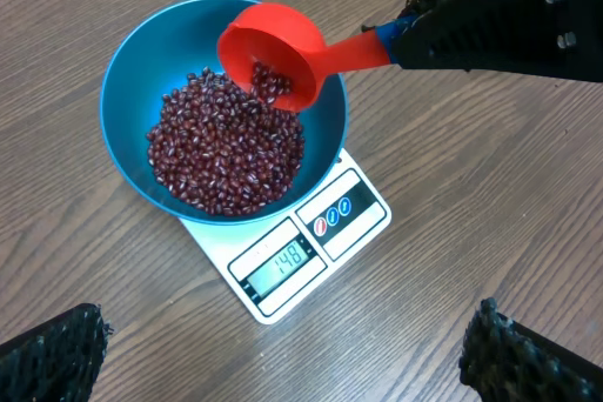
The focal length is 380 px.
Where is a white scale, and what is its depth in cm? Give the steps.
Position in the image: (279, 254)
Edges: (223, 275), (361, 171)
Span in the image = sqrt((361 - 223)^2 + (275 - 171)^2) = 173 px
Actual span: about 15.1 cm
Depth = focal length * actual span / span in the image = 380 * 15.1 / 173 = 33.2 cm
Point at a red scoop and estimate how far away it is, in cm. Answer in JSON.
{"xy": [273, 37], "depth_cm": 20.2}
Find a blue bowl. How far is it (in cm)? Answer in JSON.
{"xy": [166, 51], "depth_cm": 29.4}
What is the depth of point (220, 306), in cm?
32.5
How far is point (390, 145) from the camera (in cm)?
37.9
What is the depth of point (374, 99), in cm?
38.9
